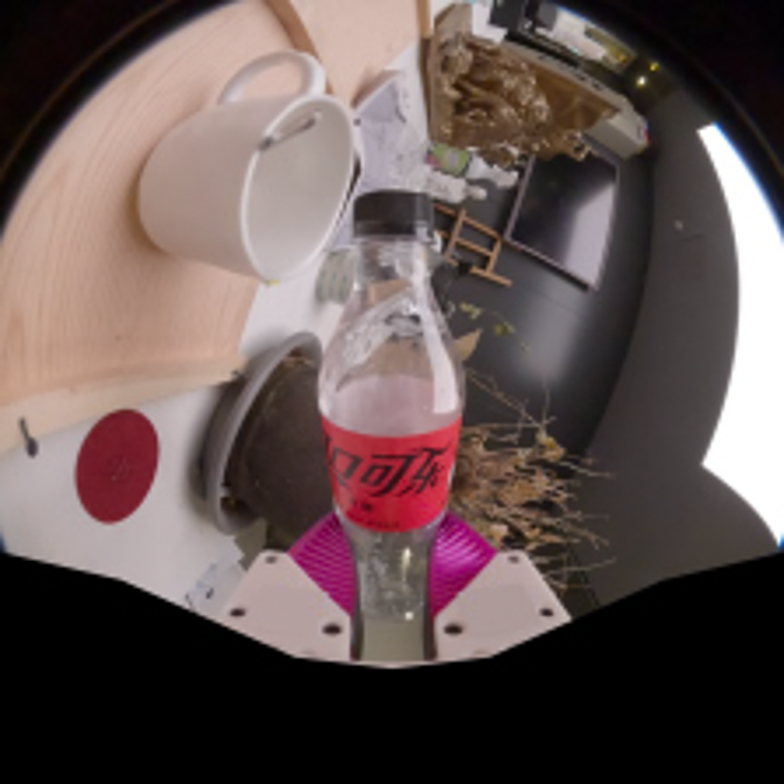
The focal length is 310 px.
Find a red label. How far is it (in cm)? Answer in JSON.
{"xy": [379, 484], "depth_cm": 9.5}
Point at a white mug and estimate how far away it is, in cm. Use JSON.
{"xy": [257, 190], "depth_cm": 14.5}
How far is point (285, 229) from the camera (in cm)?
14.5
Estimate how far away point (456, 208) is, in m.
2.068
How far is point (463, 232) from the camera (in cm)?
210.4
